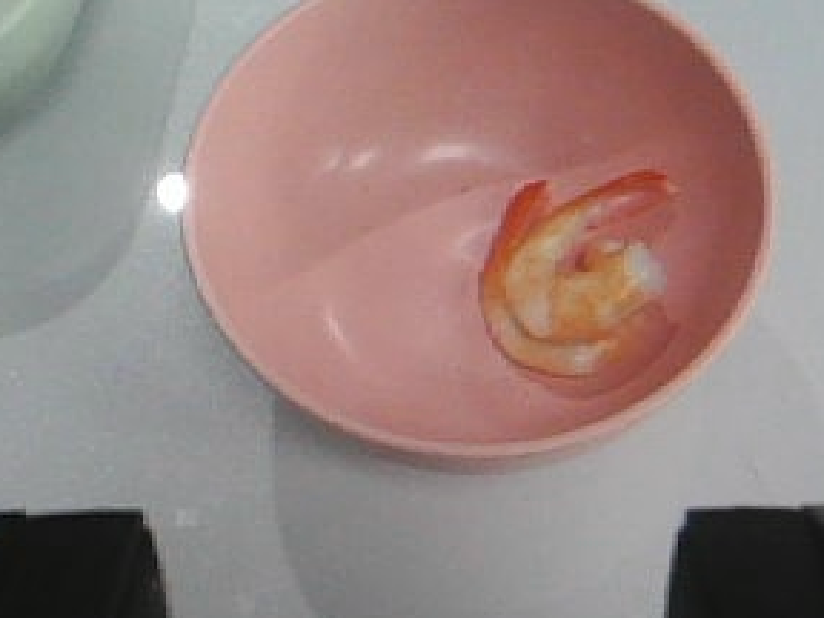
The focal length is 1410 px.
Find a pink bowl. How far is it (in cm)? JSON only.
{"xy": [364, 150], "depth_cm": 37.2}
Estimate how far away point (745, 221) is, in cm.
31.9
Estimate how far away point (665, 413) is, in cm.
35.3
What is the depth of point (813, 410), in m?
0.35
